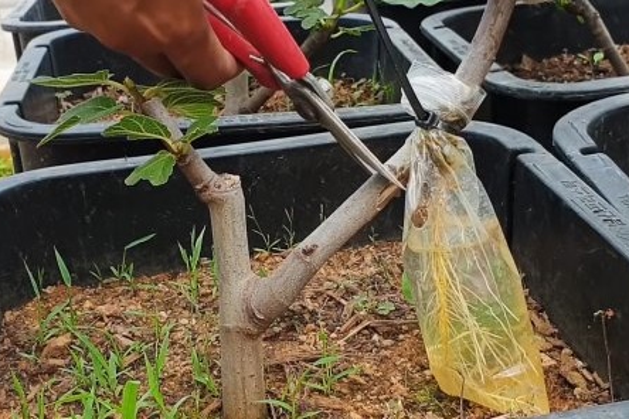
> Judging by the image, how wide do you think the clear plastic bag @ <466, 278> is?
0.07 m
> In the real world, how long is the leaf cluster @ <135, 121>?
0.13 m
> Tell me the distance from the viewpoint to the clear plastic bag @ <466, 278>.
1.03 m
> How long is it, the metal shear blade @ <332, 122>?
0.12 m
> depth of the metal shear blade @ <332, 122>
0.95 m
